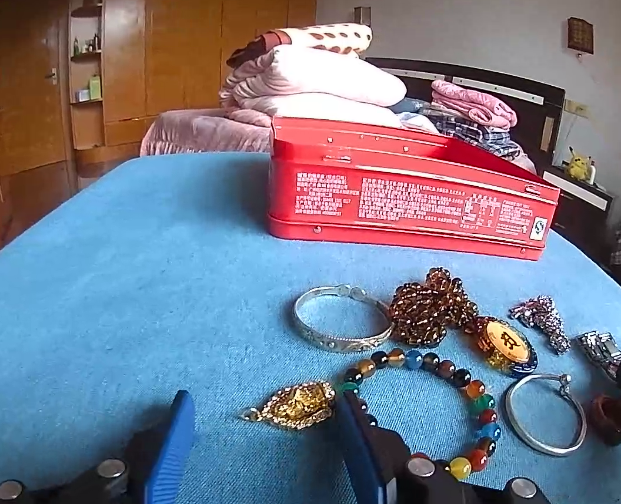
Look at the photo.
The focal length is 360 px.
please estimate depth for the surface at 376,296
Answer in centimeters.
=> 19.4 cm
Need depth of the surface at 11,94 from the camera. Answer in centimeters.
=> 240.0 cm
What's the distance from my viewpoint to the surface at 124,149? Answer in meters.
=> 2.976 m
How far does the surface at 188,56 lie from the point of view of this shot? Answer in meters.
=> 2.984 m
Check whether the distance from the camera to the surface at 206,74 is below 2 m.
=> no
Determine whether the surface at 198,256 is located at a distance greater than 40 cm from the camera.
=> no
